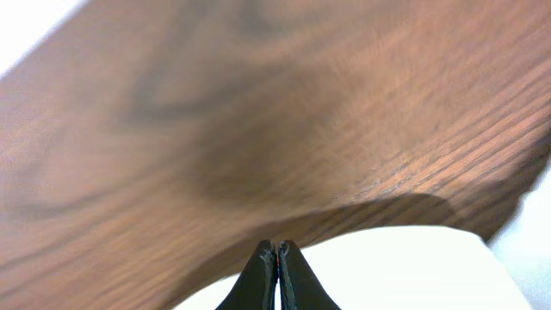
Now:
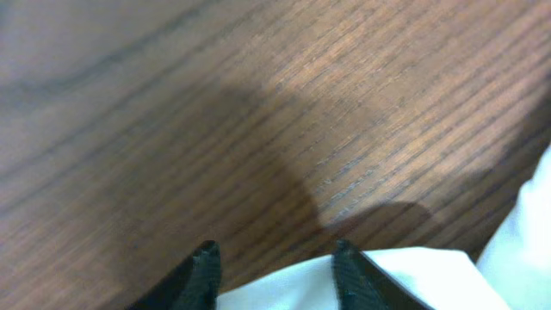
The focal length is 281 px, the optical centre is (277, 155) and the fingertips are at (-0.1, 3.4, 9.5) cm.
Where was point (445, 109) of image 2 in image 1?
[470, 134]
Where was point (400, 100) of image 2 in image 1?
[435, 127]
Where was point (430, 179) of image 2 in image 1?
[455, 185]
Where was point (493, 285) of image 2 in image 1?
[499, 263]
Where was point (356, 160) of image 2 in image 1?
[400, 168]
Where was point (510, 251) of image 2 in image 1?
[515, 240]
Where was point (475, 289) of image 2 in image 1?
[485, 264]
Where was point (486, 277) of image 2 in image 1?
[495, 257]
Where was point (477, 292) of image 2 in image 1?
[486, 266]
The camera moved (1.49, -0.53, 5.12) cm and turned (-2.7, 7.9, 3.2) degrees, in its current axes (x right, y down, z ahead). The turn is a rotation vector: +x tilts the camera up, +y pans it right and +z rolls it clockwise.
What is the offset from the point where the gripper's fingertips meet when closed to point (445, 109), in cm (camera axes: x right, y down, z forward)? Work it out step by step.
In image 1: (470, 134)
Lens distortion: small
Without the rotation = (470, 134) rotated by (2.7, -7.9, -3.2) degrees = (417, 114)
Shift in x = 417 - 445 = -28 px
Pixels from centre = 417 - 277 = 140 px
Depth = (focal length * move right - pixels from centre * move ahead) / shift = (281 * 1.49 - 140 * 5.12) / (-28) = (418.69 - 716.8) / (-28) = -298.11 / (-28) = 10.6 cm
Right of the camera = (x - centre x) * depth / focal length = (445 - 277) * 10.6 / 281 = 6.3 cm
Down from the camera = (y - centre y) * depth / focal length = (109 - 155) * 10.6 / 281 = -1.7 cm
From the fingertips = (right, down, depth) - fingertips = (6.3, -1.7, 10.6) - (-0.1, 3.4, 9.5) = (6.4, -5.1, 1.1) cm
Would closing now pinch that exact spot? no
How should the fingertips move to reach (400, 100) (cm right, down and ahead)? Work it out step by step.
In image 1: (435, 127)
Lens distortion: small
Without the rotation = (435, 127) rotated by (2.7, -7.9, -3.2) degrees = (386, 108)
Shift in x = 386 - 400 = -14 px
Pixels from centre = 386 - 277 = 109 px
Depth = (focal length * move right - pixels from centre * move ahead) / shift = (281 * 1.49 - 109 * 5.12) / (-14) = (418.69 - 558.08) / (-14) = -139.39 / (-14) = 10.0 cm
Right of the camera = (x - centre x) * depth / focal length = (400 - 277) * 10.0 / 281 = 4.4 cm
Down from the camera = (y - centre y) * depth / focal length = (100 - 155) * 10.0 / 281 = -2.0 cm
From the fingertips = (right, down, depth) - fingertips = (4.4, -2.0, 10.0) - (-0.1, 3.4, 9.5) = (4.5, -5.4, 0.5) cm
Would closing now pinch that exact spot? no
